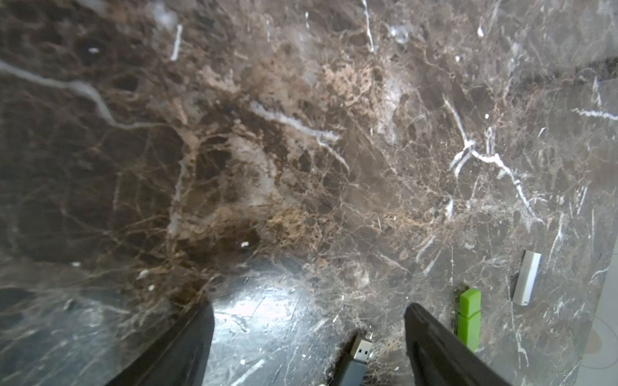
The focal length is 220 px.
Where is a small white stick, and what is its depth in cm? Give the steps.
Position in the image: (528, 282)
Endpoints: (519, 305), (533, 252)
Size in pixels = sqrt((533 - 519)^2 + (305 - 252)^2) = 55 px
Physical size: about 5.6 cm
Depth = focal length * physical size / size in pixels = 220 * 5.6 / 55 = 22.4 cm
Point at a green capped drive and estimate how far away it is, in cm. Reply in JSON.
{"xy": [470, 317], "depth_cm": 18.6}
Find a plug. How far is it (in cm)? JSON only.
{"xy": [361, 349], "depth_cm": 13.9}
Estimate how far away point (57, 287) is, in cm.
7.5
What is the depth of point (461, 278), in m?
0.187
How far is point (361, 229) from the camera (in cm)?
13.1
